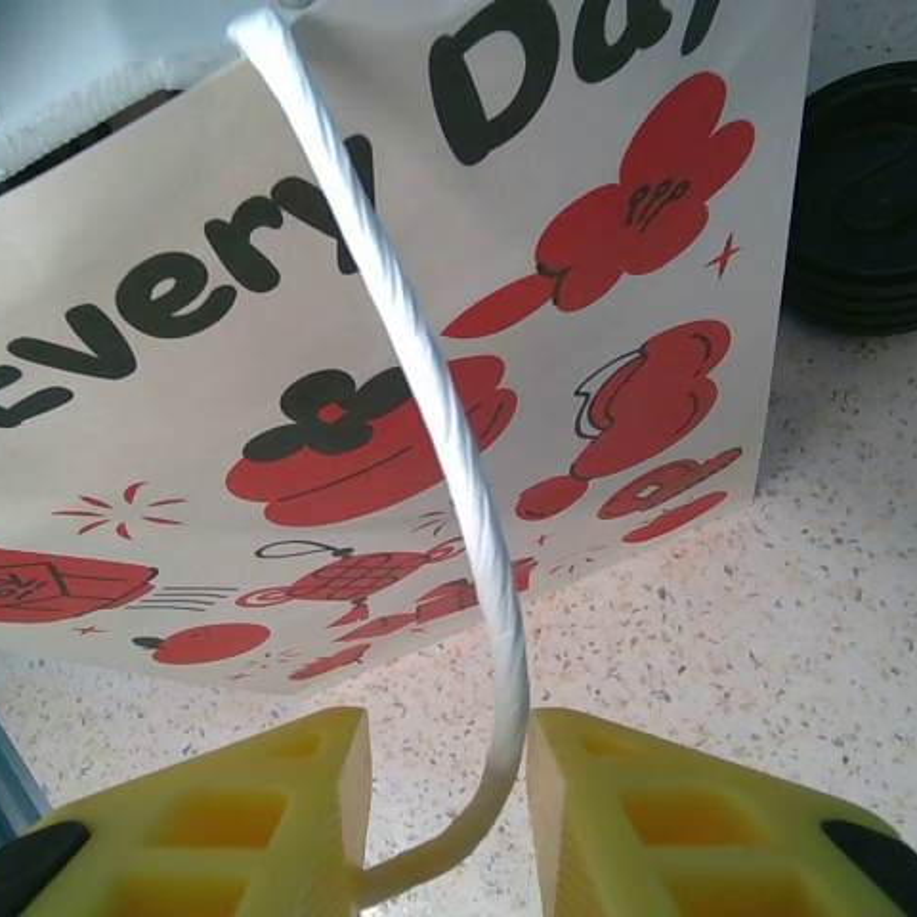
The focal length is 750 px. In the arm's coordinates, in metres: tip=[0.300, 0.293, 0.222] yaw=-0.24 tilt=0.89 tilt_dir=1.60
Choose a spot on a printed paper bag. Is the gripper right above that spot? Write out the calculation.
Printed paper bag: at (298, 327)
Spot straight below the gripper: (625, 761)
Offset right in the picture ≈ -0.020 m
Offset up in the picture ≈ 0.059 m
Picture right, in the arm's axes = (cos(yaw), sin(yaw)) = (cos(-0.24), sin(-0.24)) = (0.971, -0.238)
Picture up, in the arm's axes = (-sin(yaw), cos(yaw)) = (0.238, 0.971)
Move = offset right × picture right + offset up × picture up = -0.020 × (0.971, -0.238) + 0.059 × (0.238, 0.971) = (-0.005, 0.062) m
Target = tip + move = (0.300, 0.293) + (-0.005, 0.062) = (0.295, 0.355) m
Distance to move = √((-0.005)² + 0.062²) = 0.062 m
Lined up (within 0.02 m)? 0.062 ≥ 0.02, so no
